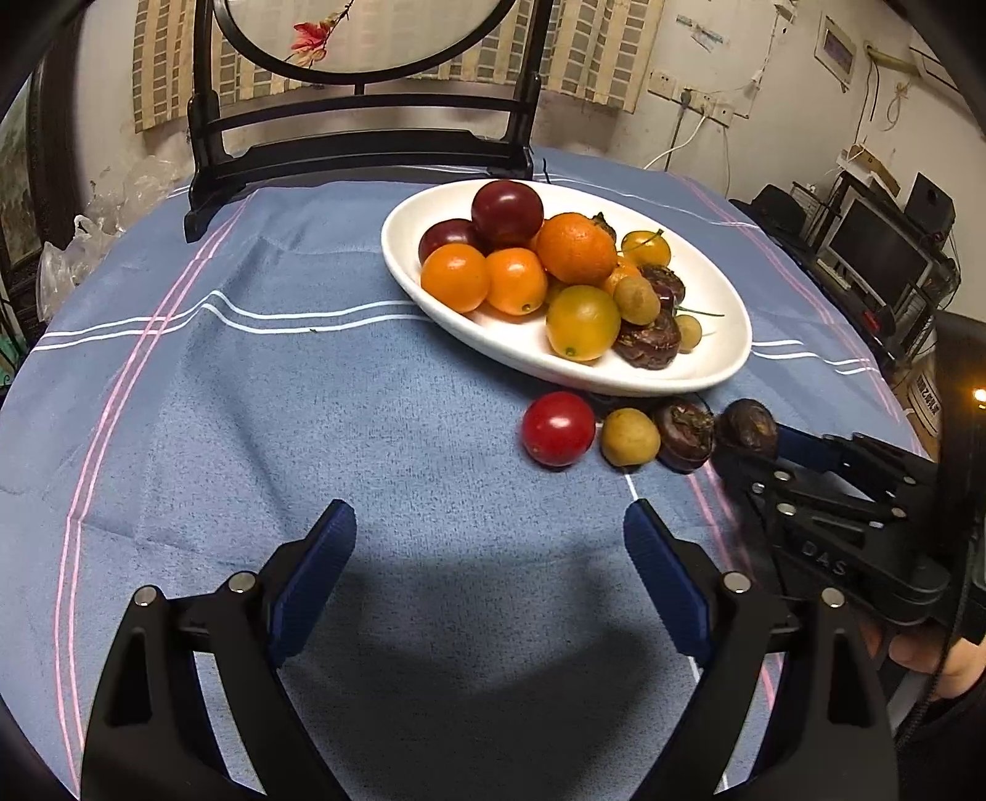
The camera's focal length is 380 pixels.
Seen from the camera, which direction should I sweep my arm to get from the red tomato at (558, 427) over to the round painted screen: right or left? Left
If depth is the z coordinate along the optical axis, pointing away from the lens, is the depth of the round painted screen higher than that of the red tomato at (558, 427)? Yes
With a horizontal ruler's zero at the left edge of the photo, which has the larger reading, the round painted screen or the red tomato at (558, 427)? The red tomato
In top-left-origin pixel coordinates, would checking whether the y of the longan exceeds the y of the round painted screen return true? Yes
